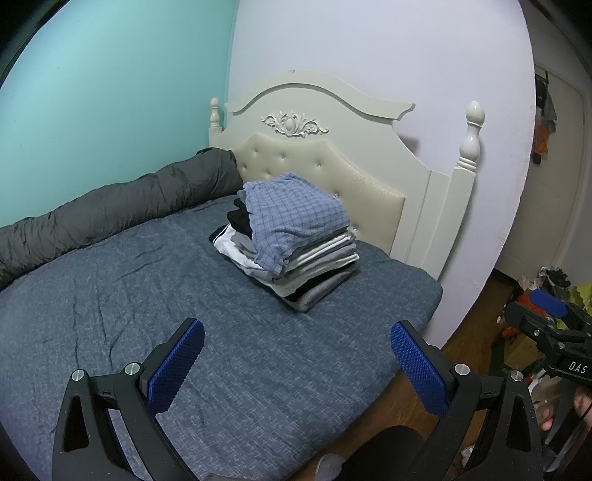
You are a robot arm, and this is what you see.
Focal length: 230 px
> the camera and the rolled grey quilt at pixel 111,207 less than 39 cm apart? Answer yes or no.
no
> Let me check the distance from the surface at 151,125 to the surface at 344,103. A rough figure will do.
~104 cm
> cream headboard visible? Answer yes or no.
yes
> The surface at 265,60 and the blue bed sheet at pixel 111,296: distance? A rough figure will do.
~124 cm
